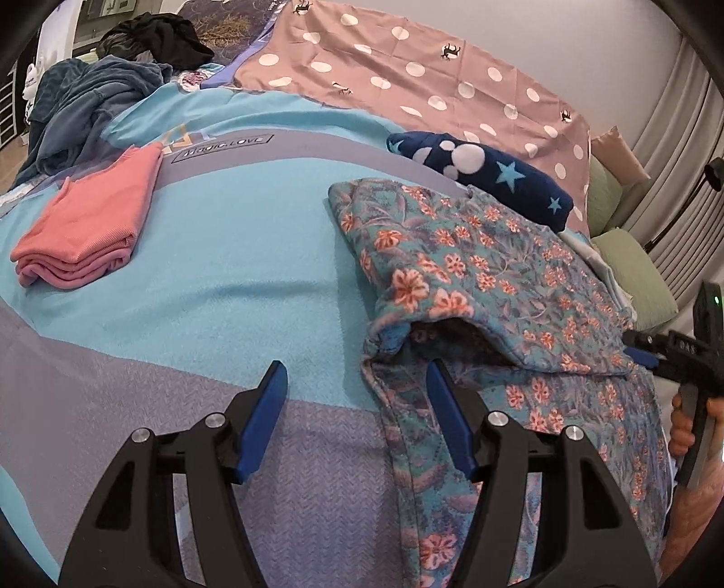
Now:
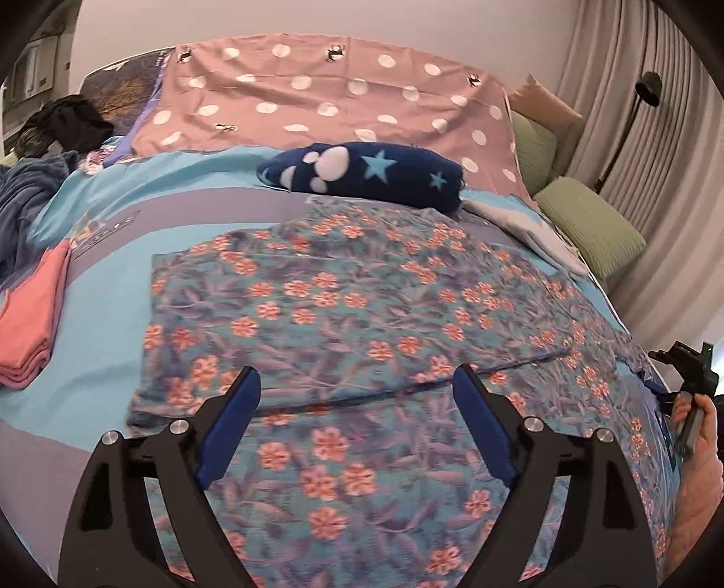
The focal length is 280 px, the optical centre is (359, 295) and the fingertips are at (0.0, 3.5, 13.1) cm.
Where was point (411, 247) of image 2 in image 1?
[547, 254]
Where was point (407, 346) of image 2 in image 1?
[546, 341]
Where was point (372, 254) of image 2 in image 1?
[525, 251]
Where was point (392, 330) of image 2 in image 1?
[535, 324]
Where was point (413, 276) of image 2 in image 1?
[541, 277]
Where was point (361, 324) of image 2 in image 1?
[514, 313]
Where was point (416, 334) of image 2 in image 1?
[550, 331]
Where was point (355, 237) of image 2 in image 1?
[515, 232]
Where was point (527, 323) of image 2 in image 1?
[606, 343]
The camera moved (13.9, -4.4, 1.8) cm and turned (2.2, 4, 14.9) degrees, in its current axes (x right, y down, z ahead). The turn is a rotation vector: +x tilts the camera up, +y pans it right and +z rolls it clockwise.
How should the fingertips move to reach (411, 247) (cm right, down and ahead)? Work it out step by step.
Match in image 1: (547, 254)
Lens distortion: too large to triangulate
Depth by eye ≈ 29.1 cm
Right of the camera ≈ 5.6 cm
Down from the camera ≈ -5.1 cm
Offset = (right, down, depth) - fingertips = (5.6, -5.1, 29.1) - (0.0, 3.5, 13.1) = (5.6, -8.6, 16.0) cm
Between the fingers? no
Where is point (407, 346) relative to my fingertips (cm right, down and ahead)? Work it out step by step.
Match in image 1: (546, 341)
Lens distortion: too large to triangulate
Depth by eye ≈ 20.5 cm
Right of the camera ≈ 3.7 cm
Down from the camera ≈ 3.8 cm
Offset = (right, down, depth) - fingertips = (3.7, 3.8, 20.5) - (0.0, 3.5, 13.1) = (3.7, 0.3, 7.4) cm
Between the fingers? no
